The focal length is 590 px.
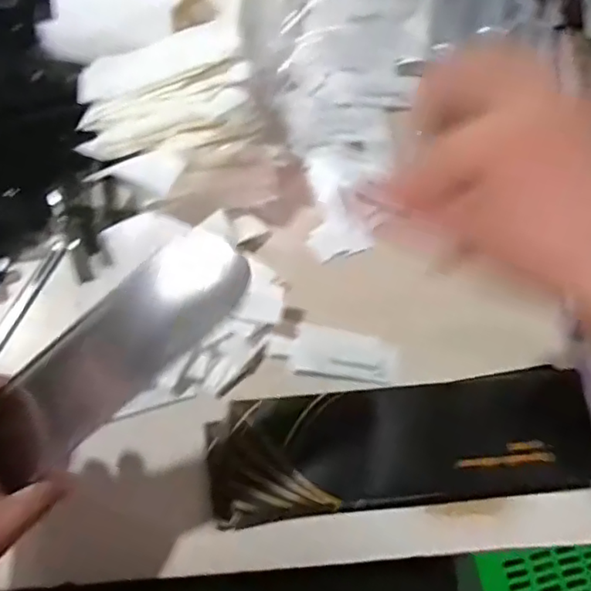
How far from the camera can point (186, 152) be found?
17.93 inches

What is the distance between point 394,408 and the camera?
45.3 cm

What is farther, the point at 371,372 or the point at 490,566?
the point at 490,566

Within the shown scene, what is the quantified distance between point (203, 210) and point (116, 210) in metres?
0.080

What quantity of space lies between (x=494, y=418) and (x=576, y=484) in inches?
3.34

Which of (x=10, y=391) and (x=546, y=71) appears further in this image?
(x=546, y=71)

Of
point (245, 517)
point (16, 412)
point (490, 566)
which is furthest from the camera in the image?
point (490, 566)

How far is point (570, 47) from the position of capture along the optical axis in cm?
45.0

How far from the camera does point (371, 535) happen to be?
0.477m

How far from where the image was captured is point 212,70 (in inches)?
18.83

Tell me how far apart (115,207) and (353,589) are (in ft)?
1.185

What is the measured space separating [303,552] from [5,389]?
262 mm

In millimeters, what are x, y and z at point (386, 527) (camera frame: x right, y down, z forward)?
(73, 186, 479)

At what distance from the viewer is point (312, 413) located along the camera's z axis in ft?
1.486

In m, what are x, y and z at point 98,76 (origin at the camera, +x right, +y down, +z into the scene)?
(-0.164, -0.182, 0.492)

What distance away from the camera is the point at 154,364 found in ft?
1.057

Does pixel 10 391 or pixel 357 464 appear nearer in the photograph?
pixel 10 391

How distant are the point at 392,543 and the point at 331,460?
3.68 inches

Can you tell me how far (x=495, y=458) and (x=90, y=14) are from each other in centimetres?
48.5

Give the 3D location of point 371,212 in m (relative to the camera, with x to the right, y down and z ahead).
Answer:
(0.068, -0.074, 0.528)

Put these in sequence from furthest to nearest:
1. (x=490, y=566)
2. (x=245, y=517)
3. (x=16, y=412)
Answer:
(x=490, y=566) > (x=245, y=517) > (x=16, y=412)

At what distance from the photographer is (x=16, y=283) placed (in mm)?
494

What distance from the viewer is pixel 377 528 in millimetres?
479
